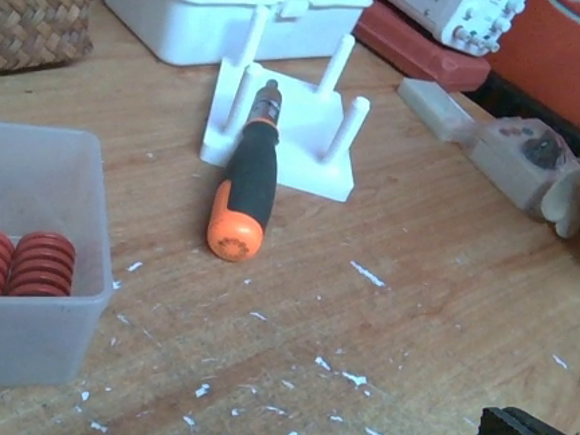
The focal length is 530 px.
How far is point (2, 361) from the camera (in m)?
0.211
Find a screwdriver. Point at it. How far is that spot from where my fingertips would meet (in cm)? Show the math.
Where the fingertips would meet: pixel (225, 434), depth ≈ 9.5 cm
Screwdriver: pixel (243, 203), depth ≈ 31.5 cm
Ahead = object depth - fingertip depth = 31.5 - 9.5 = 22.0 cm
Right of the fingertips ≈ 1.3 cm
Down from the fingertips ≈ -6.2 cm
Distance = √(ahead² + right² + down²) = √(22.0² + 1.3² + (-6.2)²) = 22.9 cm
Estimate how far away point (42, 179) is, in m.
0.267
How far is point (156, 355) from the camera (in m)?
0.265
